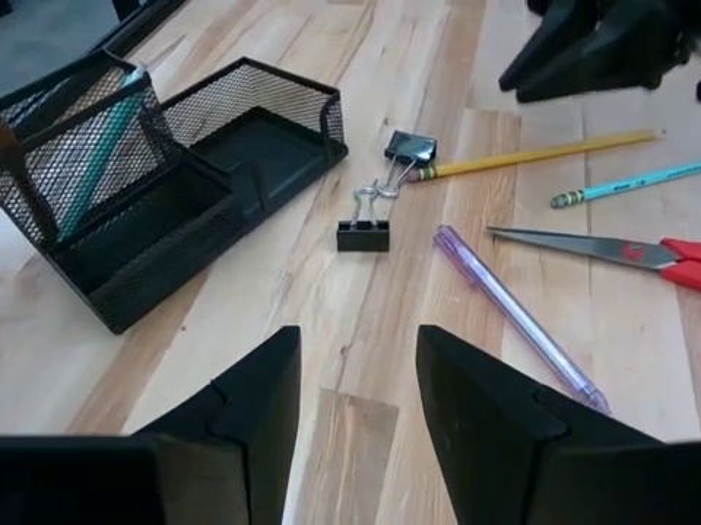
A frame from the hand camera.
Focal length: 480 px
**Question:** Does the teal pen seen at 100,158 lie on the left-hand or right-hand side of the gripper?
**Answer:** left

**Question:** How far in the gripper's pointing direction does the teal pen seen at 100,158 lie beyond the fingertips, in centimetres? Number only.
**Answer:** 17.4

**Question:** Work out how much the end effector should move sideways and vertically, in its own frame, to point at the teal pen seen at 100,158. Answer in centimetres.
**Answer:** 13.4 to the left; 2.3 up

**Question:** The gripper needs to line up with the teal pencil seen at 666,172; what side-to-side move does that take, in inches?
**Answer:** 8.6 to the right

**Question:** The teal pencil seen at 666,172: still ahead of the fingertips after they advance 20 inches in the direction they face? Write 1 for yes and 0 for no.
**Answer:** 0

